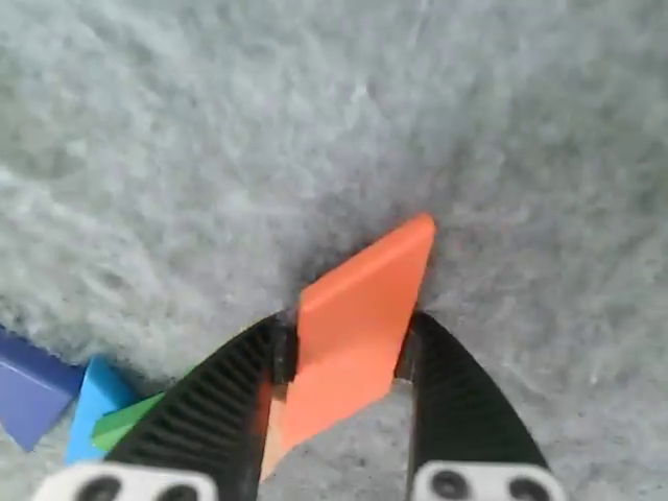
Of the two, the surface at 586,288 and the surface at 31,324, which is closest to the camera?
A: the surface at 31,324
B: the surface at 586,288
B
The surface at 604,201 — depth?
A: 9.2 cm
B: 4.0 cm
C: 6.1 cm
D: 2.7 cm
A
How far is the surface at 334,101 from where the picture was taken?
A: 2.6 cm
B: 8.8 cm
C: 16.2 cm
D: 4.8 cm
B
